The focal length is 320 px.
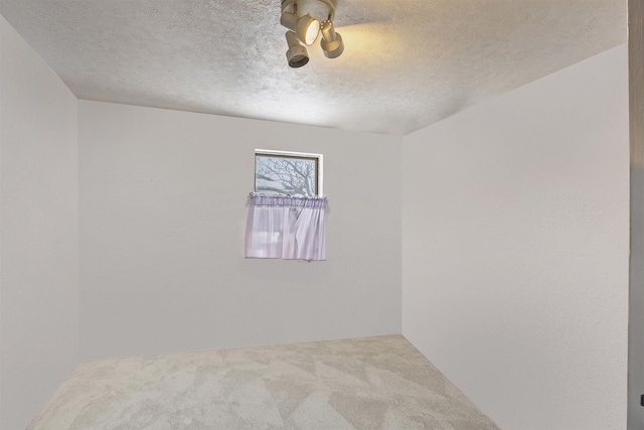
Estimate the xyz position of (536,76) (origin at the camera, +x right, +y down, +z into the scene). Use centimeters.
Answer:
(133, -86, 200)

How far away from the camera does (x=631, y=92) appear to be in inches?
19.8

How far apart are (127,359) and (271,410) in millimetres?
1458

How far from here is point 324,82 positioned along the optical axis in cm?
218

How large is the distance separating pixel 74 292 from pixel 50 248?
0.62 metres

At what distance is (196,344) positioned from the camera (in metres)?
2.91

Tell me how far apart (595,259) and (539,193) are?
42cm

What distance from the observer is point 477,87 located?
2.21 meters

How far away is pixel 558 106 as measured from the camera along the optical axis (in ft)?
5.56

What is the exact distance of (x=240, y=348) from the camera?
301 cm

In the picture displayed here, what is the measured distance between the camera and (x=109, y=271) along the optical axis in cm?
270

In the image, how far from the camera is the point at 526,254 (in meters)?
1.84

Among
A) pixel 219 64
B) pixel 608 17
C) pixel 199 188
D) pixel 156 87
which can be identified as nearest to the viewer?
pixel 608 17

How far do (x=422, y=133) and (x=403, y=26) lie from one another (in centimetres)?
161

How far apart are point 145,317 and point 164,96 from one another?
185 centimetres

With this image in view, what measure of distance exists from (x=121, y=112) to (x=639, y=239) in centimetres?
323

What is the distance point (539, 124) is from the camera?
1.78 meters

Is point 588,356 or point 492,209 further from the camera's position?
point 492,209

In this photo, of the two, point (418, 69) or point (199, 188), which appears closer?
point (418, 69)

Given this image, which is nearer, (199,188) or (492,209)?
(492,209)

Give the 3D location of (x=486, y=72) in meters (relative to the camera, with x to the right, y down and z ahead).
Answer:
(1.01, -0.88, 1.99)

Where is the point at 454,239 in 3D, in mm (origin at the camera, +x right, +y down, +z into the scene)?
(1018, 186, 2482)

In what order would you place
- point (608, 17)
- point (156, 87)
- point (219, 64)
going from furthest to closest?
1. point (156, 87)
2. point (219, 64)
3. point (608, 17)
